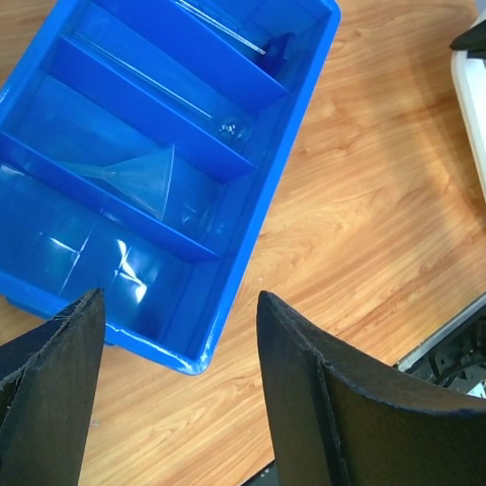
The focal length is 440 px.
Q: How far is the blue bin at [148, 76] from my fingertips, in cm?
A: 29.7 cm.
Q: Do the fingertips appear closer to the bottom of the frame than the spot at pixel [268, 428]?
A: No.
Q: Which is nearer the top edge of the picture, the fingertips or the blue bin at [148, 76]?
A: The blue bin at [148, 76].
